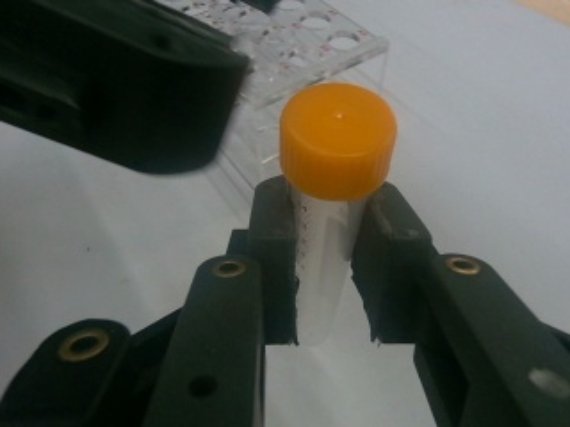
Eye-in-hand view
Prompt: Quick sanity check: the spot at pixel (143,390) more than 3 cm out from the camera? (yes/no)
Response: yes

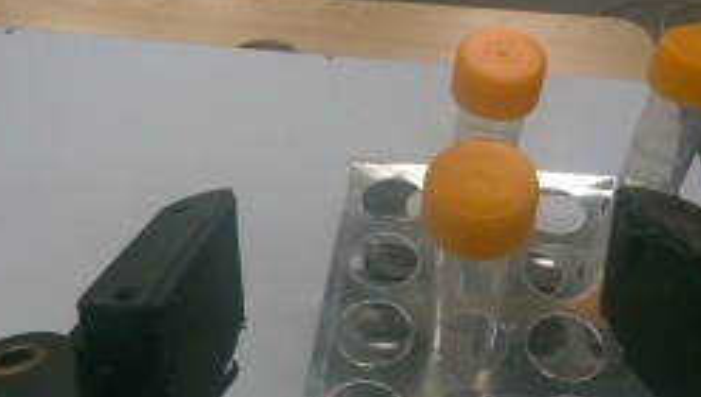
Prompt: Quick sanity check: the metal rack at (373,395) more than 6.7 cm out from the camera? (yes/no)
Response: yes

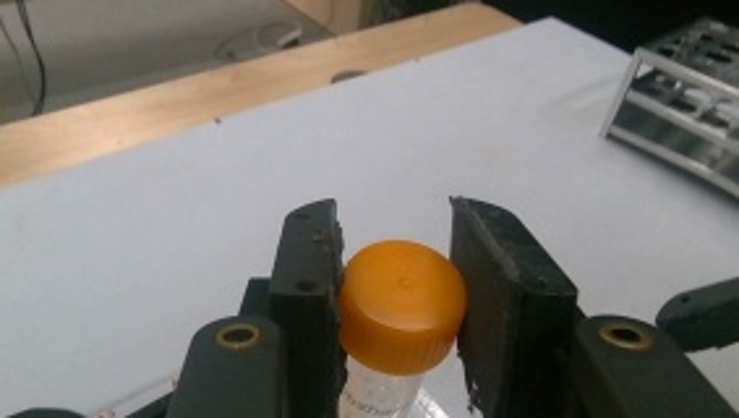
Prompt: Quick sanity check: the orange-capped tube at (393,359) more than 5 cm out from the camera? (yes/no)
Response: yes

